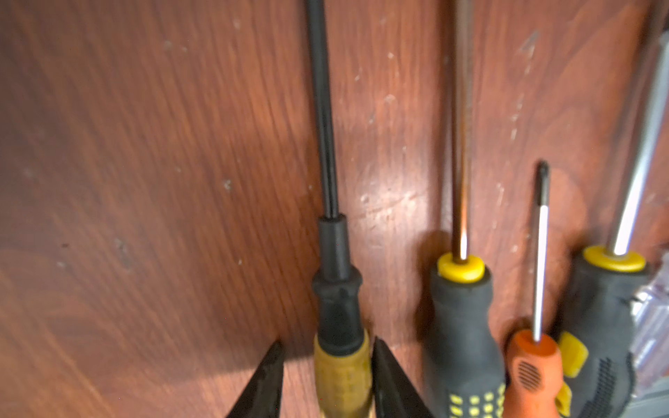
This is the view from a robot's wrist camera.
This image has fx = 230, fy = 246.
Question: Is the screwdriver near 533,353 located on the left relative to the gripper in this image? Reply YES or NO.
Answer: NO

